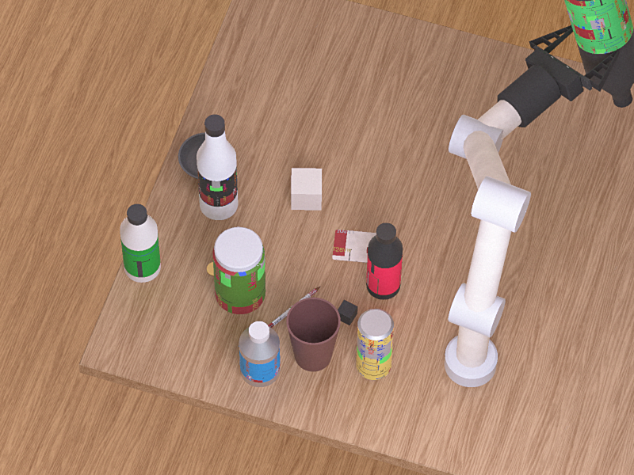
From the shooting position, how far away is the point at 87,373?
3972mm

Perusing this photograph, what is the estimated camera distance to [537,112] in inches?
153.56

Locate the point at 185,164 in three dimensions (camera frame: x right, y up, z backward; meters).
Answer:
(-0.206, 0.115, -4.124)

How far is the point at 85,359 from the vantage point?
3959mm

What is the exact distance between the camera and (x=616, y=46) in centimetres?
392.6

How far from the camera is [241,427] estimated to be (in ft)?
15.688

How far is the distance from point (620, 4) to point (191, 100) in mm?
732

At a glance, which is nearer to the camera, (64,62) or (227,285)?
(227,285)

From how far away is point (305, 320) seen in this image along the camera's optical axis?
3.930 meters

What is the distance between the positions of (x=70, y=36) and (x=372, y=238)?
4.814 ft

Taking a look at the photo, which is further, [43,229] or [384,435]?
[43,229]

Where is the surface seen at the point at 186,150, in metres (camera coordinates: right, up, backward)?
(-0.205, 0.136, -4.134)

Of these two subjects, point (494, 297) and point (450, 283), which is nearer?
point (494, 297)

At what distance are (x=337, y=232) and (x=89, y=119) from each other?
3.843 feet

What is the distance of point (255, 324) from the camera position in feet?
12.633

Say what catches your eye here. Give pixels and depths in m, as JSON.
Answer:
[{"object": "bottle", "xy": [217, 172], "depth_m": 3.965}]

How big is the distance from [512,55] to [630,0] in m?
1.089

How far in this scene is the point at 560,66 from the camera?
3917 mm
